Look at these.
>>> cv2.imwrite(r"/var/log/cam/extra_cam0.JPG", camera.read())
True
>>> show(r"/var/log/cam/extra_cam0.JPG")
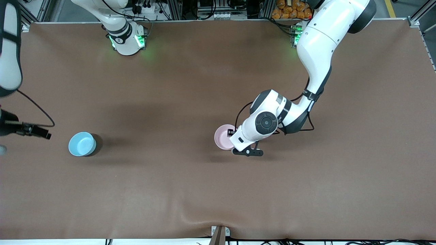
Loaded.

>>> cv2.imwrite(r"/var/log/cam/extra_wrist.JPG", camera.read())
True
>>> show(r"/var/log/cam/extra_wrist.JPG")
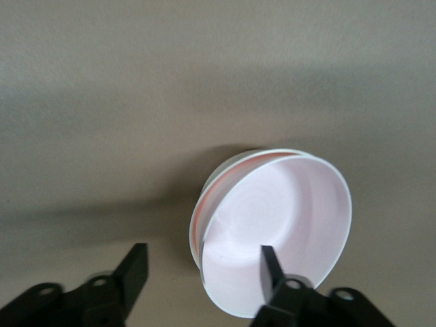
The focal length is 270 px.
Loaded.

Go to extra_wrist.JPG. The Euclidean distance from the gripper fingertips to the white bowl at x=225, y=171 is 6.1 centimeters.
